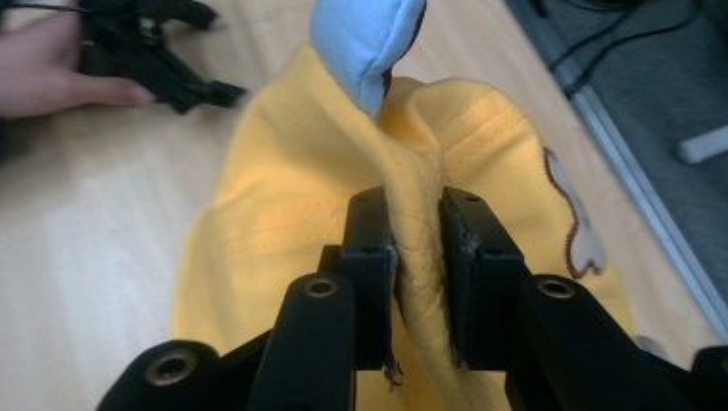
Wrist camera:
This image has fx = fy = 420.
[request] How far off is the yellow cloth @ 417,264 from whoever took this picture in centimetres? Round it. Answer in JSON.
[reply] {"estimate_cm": 9}
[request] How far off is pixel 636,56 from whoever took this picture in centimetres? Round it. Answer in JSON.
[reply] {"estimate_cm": 132}
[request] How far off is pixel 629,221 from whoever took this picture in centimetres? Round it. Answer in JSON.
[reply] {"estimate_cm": 42}
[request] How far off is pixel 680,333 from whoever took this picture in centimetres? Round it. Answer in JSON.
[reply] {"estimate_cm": 39}
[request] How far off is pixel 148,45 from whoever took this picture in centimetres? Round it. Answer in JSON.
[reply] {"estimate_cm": 32}
